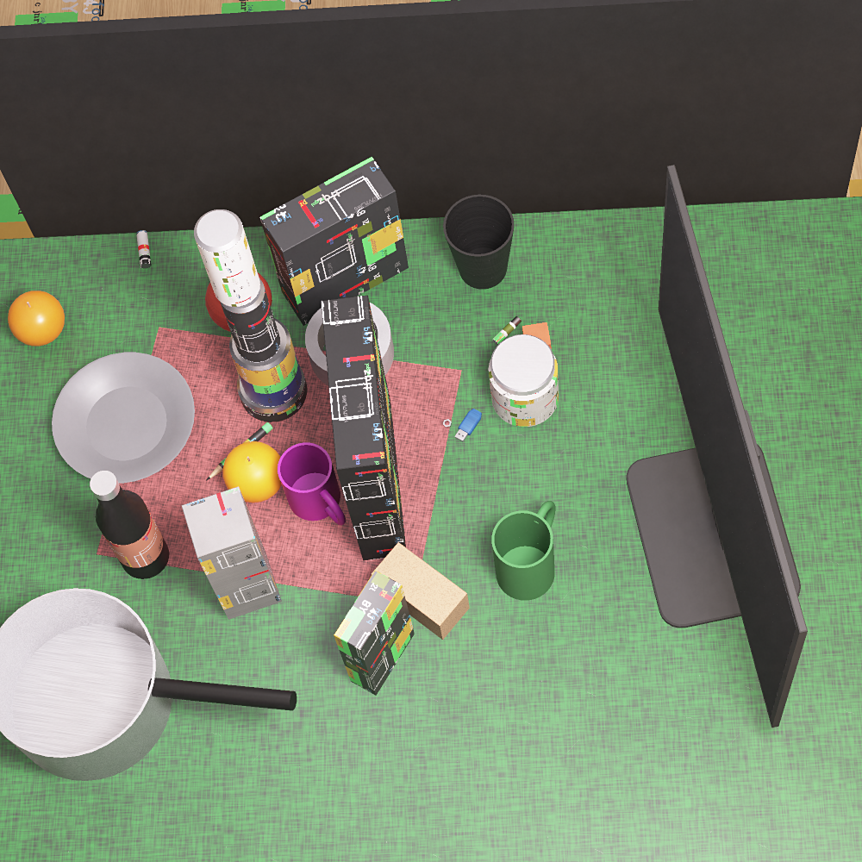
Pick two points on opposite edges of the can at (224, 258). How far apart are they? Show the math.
Real size ≈ 5.1 cm
Edge pixels: (204, 265), (249, 250)
Apparent size = √((249 − 204)² + (265 − 250)²) = 47 px
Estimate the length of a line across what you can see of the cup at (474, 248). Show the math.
Real size ≈ 11.8 cm
Edge pixels: (468, 284), (483, 195)
Apparent size = √((483 − 468)² + (284 − 195)²) = 90 px
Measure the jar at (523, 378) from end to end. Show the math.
Real size ≈ 11.8 cm
Edge pixels: (523, 334), (523, 426)
Apparent size = 426 − 334 = 92 px
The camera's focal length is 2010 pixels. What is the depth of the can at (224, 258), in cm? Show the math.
Depth = focal length × real size ÷ apparent size = 2010 × 5.1 ÷ 47 = 218.1 cm
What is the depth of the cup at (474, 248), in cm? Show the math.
Depth = focal length × real size ÷ apparent size = 2010 × 11.8 ÷ 90 = 263.5 cm
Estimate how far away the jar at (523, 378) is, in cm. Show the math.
Depth = focal length × real size ÷ apparent size = 2010 × 11.8 ÷ 92 = 257.8 cm
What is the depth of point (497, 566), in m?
2.345
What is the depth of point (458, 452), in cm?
248.7
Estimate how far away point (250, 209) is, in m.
2.980
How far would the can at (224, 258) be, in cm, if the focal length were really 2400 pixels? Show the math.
Depth = focal length × real size ÷ apparent size = 2400 × 5.1 ÷ 47 = 260.4 cm
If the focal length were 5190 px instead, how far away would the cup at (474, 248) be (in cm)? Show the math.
Depth = focal length × real size ÷ apparent size = 5190 × 11.8 ÷ 90 = 680.5 cm
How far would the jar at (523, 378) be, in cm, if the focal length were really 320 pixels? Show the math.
Depth = focal length × real size ÷ apparent size = 320 × 11.8 ÷ 92 = 41.0 cm
